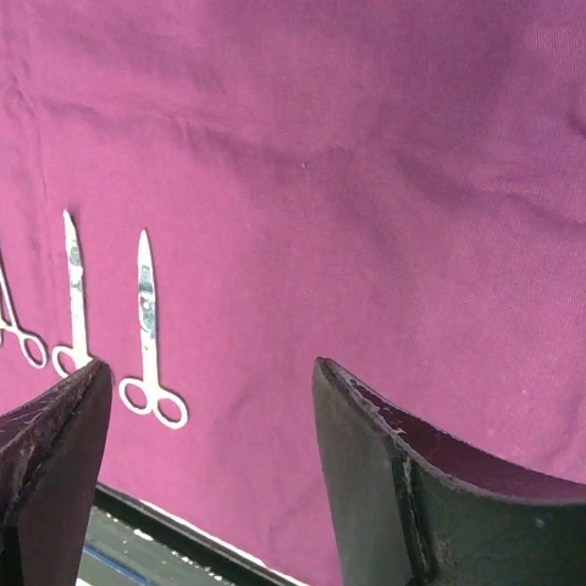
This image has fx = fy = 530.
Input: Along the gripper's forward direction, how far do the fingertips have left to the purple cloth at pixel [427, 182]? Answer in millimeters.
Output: About 90 mm.
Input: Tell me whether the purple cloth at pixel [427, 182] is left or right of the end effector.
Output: Right.
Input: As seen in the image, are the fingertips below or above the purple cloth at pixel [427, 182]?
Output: Below.
